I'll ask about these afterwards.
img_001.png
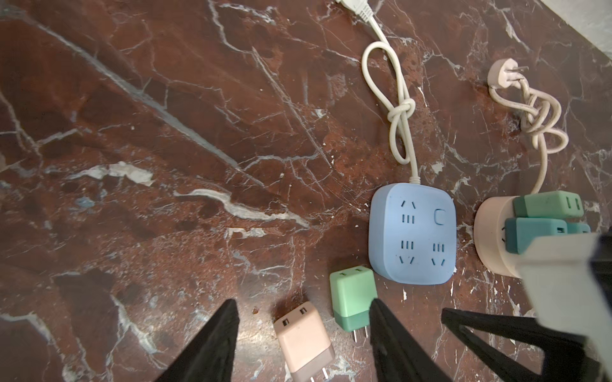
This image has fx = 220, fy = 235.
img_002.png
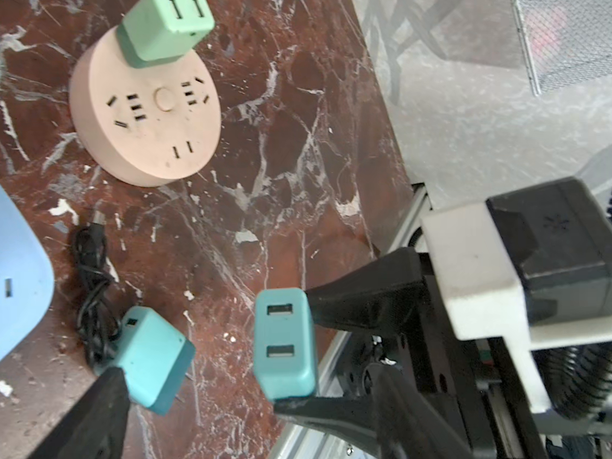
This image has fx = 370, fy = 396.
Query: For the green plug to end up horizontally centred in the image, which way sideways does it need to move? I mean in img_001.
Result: left
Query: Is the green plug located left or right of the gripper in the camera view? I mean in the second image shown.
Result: left
